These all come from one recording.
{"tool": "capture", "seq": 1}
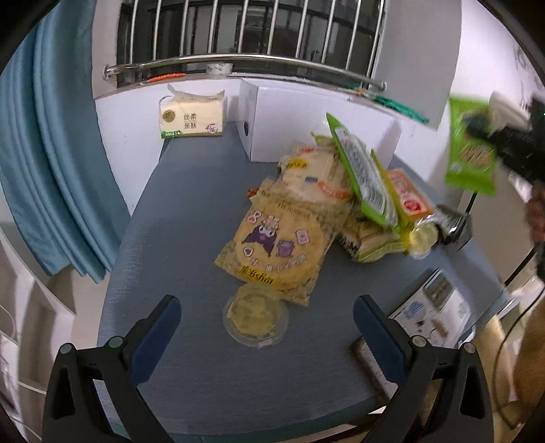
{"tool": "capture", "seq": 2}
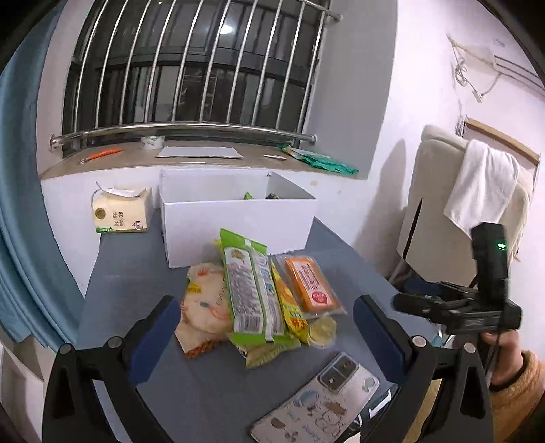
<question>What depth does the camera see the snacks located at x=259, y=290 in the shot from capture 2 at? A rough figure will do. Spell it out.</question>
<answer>two hundred thirty millimetres</answer>
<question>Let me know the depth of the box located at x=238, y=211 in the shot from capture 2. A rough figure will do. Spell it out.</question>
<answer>three hundred thirty-one millimetres</answer>
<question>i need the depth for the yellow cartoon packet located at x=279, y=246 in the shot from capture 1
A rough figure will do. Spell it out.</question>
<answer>one hundred sixty-two millimetres</answer>
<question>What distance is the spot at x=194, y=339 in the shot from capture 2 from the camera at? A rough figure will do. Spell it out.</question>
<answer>two hundred sixteen millimetres</answer>
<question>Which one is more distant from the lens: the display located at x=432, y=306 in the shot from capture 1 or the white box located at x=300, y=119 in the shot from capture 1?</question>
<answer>the white box</answer>
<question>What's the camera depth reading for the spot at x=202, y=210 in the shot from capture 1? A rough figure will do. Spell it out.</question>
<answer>two hundred eighteen millimetres</answer>
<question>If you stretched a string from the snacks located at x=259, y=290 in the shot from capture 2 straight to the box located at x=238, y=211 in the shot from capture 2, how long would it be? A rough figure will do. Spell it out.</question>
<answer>one hundred forty-six millimetres</answer>
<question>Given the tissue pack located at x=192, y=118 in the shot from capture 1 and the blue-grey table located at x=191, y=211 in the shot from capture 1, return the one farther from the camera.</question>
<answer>the tissue pack</answer>
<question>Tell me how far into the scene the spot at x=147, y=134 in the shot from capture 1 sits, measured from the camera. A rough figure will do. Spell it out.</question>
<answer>four hundred forty-two millimetres</answer>
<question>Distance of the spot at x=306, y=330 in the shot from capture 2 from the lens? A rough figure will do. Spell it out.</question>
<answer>two hundred forty-seven millimetres</answer>
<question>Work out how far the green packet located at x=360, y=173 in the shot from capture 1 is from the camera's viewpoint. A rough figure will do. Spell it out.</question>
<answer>one hundred sixty millimetres</answer>
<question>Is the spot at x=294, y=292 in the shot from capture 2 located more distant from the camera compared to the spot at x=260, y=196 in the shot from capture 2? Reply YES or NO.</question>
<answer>NO</answer>
